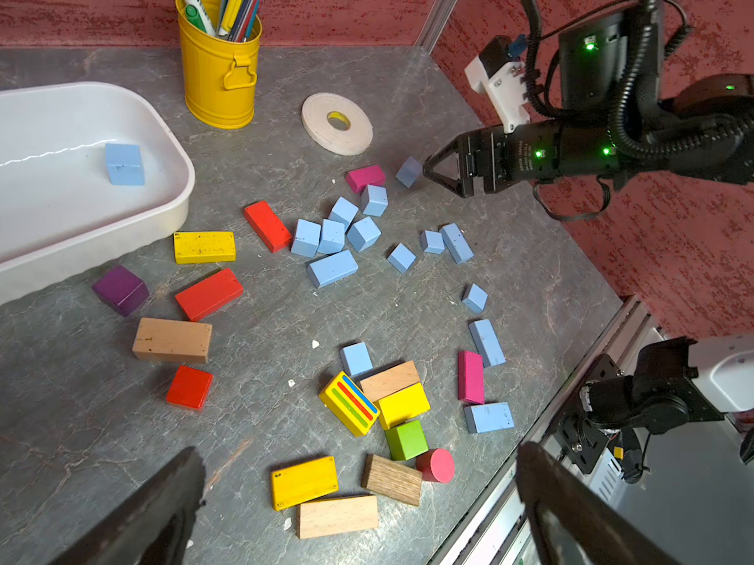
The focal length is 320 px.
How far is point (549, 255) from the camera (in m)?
0.607
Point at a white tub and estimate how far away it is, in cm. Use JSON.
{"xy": [22, 216], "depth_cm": 30.7}
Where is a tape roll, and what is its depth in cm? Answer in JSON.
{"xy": [346, 142], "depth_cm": 51.7}
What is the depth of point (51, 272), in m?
0.272
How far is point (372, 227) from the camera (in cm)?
43.4
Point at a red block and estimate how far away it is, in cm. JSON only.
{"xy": [201, 299], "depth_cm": 32.5}
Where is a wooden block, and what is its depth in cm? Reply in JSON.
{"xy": [167, 340], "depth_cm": 28.5}
